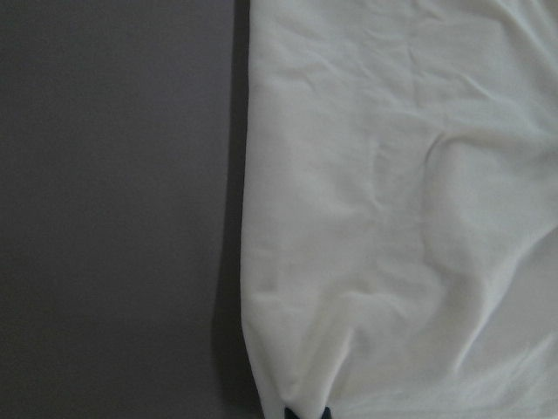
camera to the point at (x=83, y=276) distance pls
(Unit: cm)
Answer:
14.7
Which one is closer up, the point at (x=396, y=282) or the point at (x=5, y=188)?
Answer:
point at (x=5, y=188)
What is the distance between the camera and the point at (x=196, y=285) (cm)?
Answer:
15.9
What is the direct line distance between the point at (x=196, y=285) and the point at (x=5, y=188) (cm)?
Answer:
7.6
camera to the point at (x=318, y=123) distance pls
(Unit: cm)
Answer:
17.8
What's the z-distance of the point at (x=405, y=311) from the camera (cm)?
Answer:
17.2
Estimate the true distance between the point at (x=352, y=404) and the point at (x=318, y=123). (Unit: cm)
Answer:
11.5
Looking at this photo, what's the depth of the point at (x=352, y=404) (cm)?
Answer:
15.6
